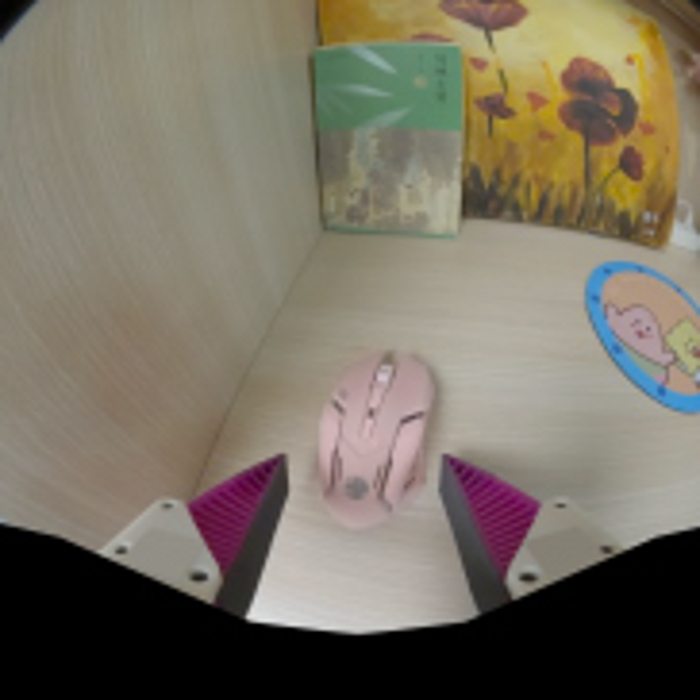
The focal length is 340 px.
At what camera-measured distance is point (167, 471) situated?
18.6 centimetres

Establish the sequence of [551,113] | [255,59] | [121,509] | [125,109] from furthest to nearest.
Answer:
[551,113] → [255,59] → [121,509] → [125,109]

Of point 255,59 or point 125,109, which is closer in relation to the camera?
point 125,109

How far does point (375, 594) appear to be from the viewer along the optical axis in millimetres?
156

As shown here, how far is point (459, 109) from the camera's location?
27.2 centimetres

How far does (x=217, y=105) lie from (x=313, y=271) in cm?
20.9

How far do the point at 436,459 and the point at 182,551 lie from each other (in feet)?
0.559

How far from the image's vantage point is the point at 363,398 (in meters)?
0.205

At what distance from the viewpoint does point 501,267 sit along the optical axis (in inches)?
12.66

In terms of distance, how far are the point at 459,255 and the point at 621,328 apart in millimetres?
193

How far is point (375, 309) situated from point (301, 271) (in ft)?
0.348

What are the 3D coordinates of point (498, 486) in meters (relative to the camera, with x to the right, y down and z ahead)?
(0.059, 0.056, 0.118)

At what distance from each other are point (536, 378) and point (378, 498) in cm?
15.4

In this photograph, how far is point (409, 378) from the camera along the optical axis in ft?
0.716

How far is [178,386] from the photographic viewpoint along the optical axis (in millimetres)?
198

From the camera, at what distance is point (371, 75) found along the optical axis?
27.0 cm

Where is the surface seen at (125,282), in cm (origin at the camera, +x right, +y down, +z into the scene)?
(-11.9, -3.3, 14.6)

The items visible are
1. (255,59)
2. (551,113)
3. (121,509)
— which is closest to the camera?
(121,509)

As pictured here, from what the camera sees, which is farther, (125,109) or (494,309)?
(494,309)

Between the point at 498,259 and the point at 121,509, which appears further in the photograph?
the point at 498,259

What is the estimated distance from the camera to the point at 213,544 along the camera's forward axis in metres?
0.084

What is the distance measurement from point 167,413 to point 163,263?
92 millimetres

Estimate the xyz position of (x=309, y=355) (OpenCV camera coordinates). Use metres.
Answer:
(-0.034, 0.005, 0.281)
